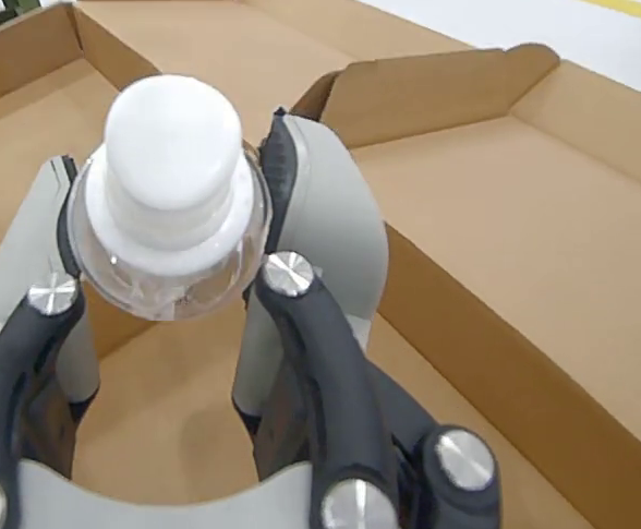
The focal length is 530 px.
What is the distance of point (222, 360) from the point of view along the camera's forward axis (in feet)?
0.997

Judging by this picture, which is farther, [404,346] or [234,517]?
[404,346]

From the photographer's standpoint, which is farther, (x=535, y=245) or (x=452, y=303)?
(x=535, y=245)

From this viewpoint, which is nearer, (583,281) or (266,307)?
(266,307)

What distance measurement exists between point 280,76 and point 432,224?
192 millimetres

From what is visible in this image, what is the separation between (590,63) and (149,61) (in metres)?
1.399

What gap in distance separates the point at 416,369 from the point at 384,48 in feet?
1.022

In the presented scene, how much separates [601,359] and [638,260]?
0.310ft

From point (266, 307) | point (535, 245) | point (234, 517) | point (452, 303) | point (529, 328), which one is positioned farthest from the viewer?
point (535, 245)

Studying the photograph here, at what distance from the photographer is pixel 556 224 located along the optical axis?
0.317 m

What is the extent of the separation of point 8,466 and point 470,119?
388 millimetres

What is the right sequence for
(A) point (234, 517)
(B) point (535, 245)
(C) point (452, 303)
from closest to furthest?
(A) point (234, 517) → (C) point (452, 303) → (B) point (535, 245)

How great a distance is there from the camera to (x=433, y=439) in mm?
83

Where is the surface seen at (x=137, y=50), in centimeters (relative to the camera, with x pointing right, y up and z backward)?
(-14.3, 16.6, -37.6)

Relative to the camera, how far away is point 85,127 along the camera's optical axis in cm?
42.3

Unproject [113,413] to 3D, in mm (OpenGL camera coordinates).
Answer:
(-113, -83, -285)

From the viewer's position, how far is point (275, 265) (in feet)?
0.309

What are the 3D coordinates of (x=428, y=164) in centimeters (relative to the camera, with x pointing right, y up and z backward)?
(6.3, 6.0, -33.0)

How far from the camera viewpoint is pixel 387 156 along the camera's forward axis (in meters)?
0.326

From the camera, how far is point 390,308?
1.011 feet

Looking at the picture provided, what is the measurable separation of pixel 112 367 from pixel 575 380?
225 mm

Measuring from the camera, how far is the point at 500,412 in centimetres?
27.6

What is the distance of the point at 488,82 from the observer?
1.297 ft
